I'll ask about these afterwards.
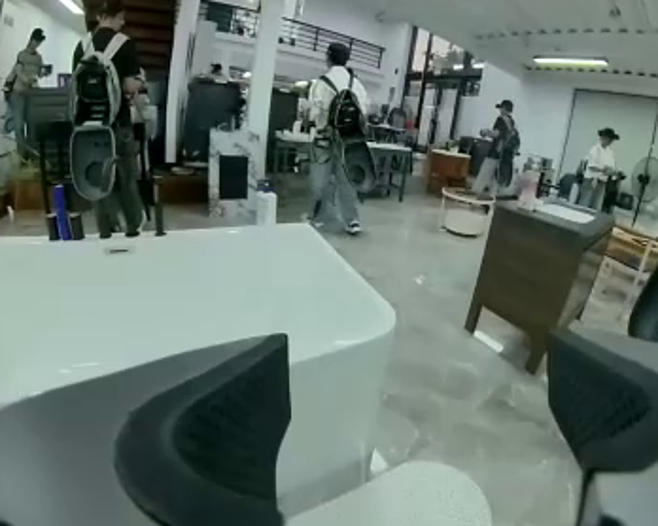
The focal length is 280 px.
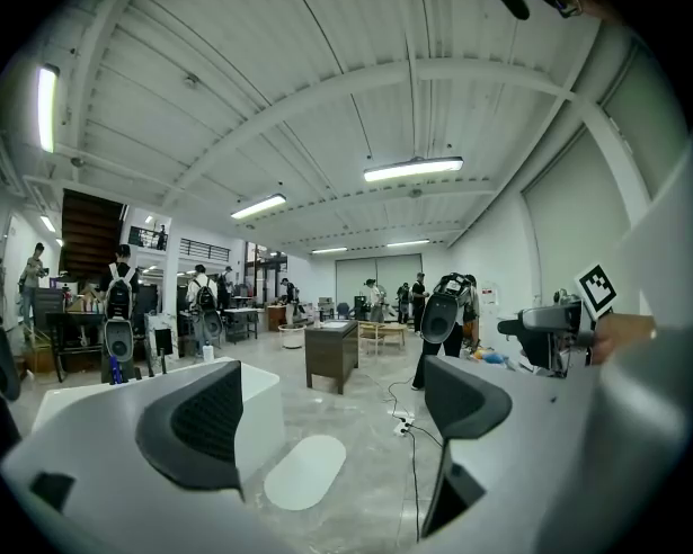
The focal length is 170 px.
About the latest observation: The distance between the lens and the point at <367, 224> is 4.15 meters.
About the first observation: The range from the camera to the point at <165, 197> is 2.84 meters.
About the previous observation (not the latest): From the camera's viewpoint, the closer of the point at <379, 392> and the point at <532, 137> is the point at <379, 392>.
